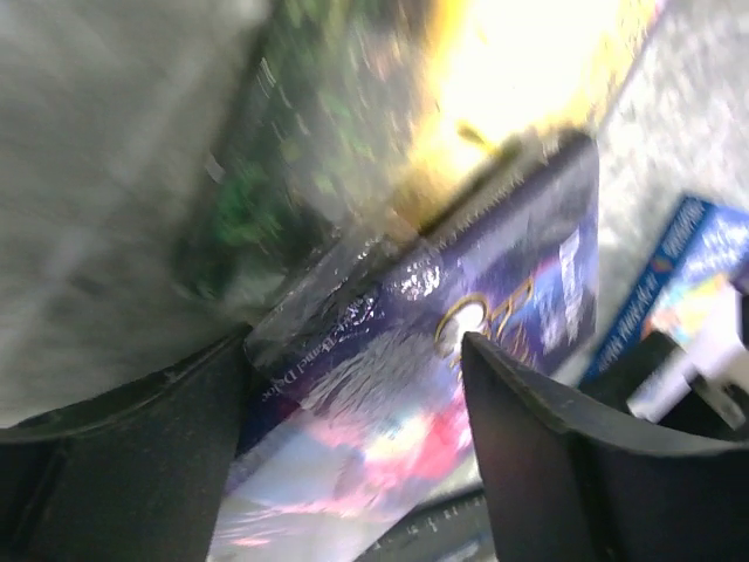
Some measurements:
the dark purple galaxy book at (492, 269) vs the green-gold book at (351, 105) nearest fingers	the dark purple galaxy book
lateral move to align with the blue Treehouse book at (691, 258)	right by 24 centimetres
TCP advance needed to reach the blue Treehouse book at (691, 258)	15 centimetres
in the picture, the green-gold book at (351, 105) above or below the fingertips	above
